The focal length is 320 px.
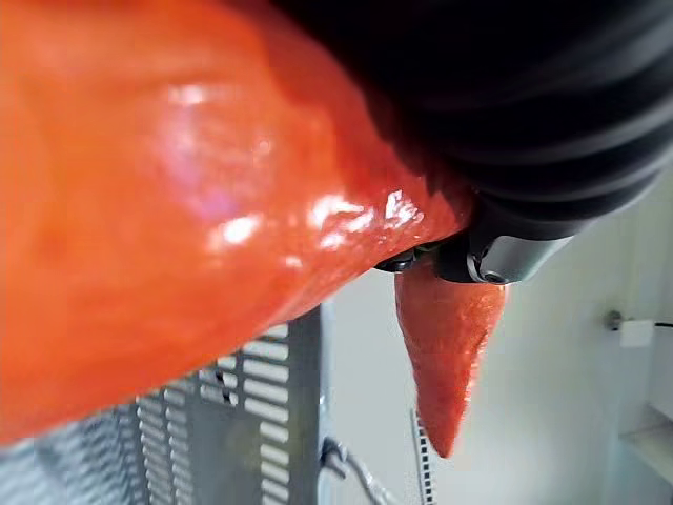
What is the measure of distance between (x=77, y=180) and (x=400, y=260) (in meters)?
0.09

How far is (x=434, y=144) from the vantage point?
3.02 inches

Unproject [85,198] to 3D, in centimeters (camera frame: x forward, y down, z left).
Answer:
(3.9, -0.8, 3.2)

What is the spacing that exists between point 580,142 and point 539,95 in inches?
0.53

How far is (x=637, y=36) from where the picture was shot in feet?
0.15

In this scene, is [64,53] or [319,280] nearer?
[64,53]

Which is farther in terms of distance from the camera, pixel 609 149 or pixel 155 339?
pixel 609 149

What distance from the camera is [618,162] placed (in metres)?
0.06

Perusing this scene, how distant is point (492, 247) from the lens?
106 millimetres

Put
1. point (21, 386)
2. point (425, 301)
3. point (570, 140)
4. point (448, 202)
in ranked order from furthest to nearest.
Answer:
point (425, 301), point (448, 202), point (570, 140), point (21, 386)

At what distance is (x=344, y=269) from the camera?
0.07 metres

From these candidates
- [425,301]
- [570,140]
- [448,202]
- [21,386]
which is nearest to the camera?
[21,386]

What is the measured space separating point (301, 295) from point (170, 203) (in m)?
0.03

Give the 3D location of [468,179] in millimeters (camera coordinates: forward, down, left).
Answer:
(83, -22, -32)

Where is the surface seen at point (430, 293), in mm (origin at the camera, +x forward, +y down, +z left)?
(130, 12, -35)

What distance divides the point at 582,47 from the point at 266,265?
5.7 cm

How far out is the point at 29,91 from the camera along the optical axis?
3.9 cm

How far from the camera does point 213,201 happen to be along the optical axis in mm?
43

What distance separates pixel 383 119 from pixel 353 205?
1.9 centimetres

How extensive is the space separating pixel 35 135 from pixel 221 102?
0.02 meters

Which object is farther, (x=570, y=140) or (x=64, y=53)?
(x=570, y=140)

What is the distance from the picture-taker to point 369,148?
0.207 ft

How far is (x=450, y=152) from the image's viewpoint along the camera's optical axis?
0.08 metres
